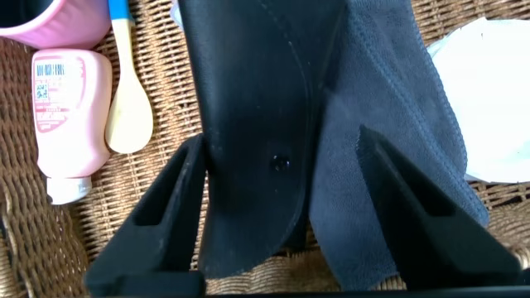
The longest side of the pink bottle is approximately 4 inches.
